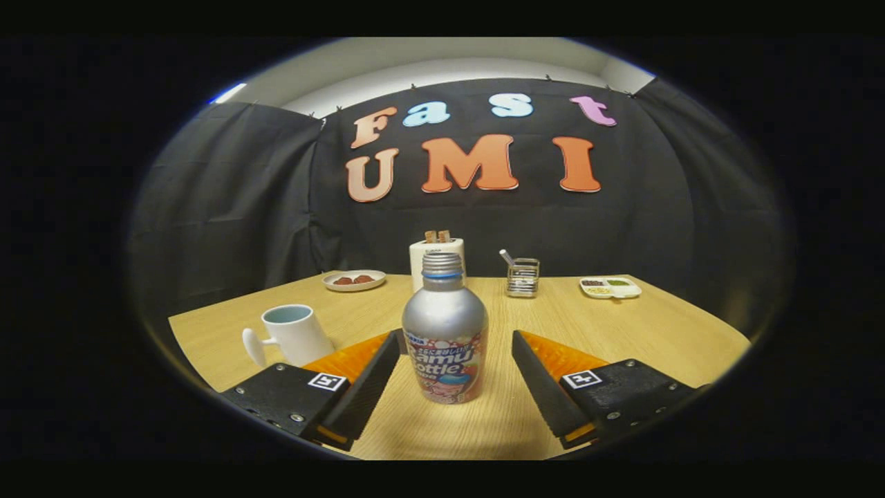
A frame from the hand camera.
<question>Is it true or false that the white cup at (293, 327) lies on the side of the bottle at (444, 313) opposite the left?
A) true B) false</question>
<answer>B) false</answer>
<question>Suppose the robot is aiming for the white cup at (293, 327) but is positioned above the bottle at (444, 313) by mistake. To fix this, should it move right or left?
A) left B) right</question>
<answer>A) left</answer>
